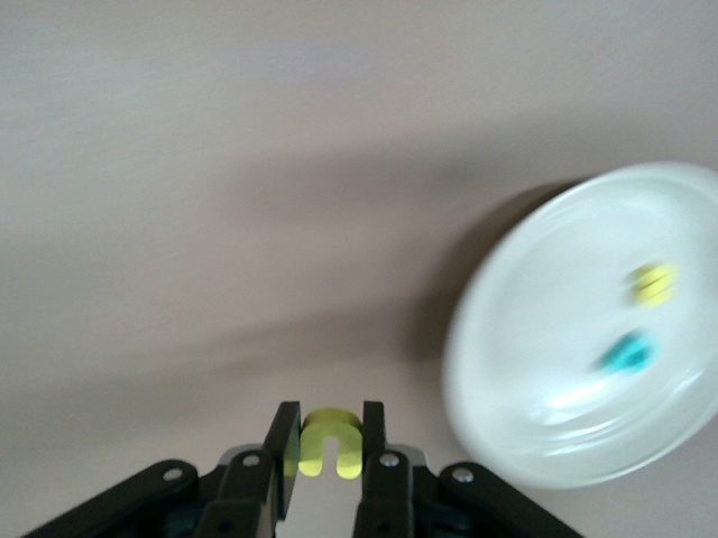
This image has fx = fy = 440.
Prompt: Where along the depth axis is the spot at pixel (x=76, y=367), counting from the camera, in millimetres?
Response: 224

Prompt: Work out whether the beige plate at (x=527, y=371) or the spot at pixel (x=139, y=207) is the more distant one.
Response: beige plate at (x=527, y=371)

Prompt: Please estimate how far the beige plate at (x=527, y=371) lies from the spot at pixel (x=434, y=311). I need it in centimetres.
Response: 7

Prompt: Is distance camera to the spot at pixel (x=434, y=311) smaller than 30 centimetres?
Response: Yes

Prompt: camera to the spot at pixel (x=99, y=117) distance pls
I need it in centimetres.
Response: 19

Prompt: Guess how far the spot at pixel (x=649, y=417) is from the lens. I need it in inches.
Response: 11

